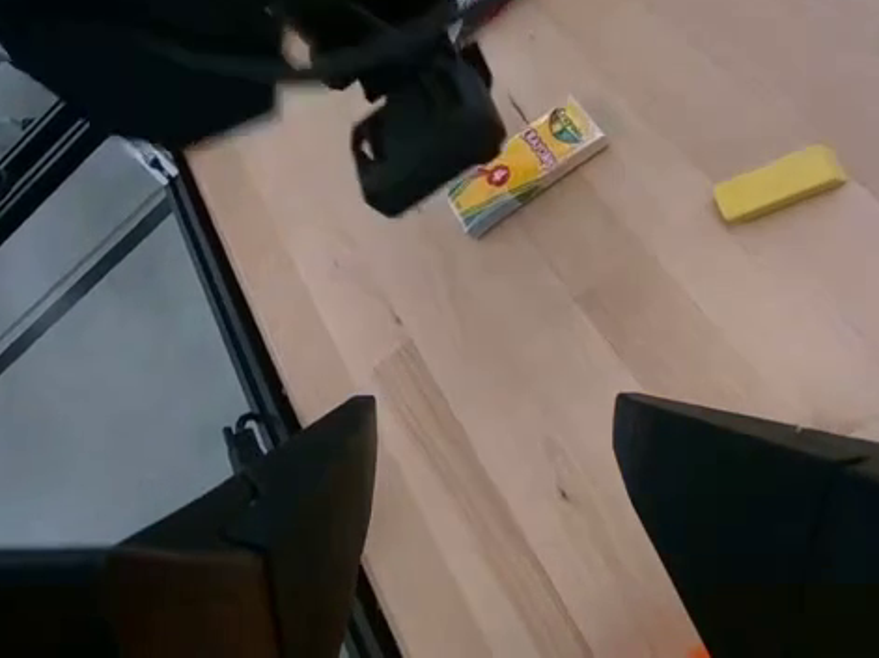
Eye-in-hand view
Which sideways direction, as seen in the image, moves the gripper away from the yellow crayon box at <557, 142>? Answer: Left.
Need to move the gripper away from the yellow eraser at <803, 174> — which way sideways should it go? Answer: Left.
I need the gripper to get away from the yellow eraser. In the image, should it go down or up? Answer: Down.
